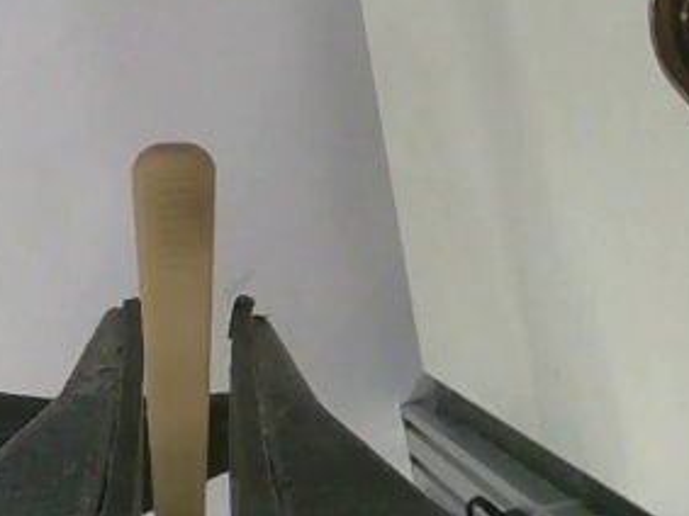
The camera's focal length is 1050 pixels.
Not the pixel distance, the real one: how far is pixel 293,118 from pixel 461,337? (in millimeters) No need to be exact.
221 millimetres

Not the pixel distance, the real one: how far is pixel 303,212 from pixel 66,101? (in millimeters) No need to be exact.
200 millimetres

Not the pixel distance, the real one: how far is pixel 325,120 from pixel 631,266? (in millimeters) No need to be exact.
387 millimetres

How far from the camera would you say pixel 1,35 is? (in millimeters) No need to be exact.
742 millimetres

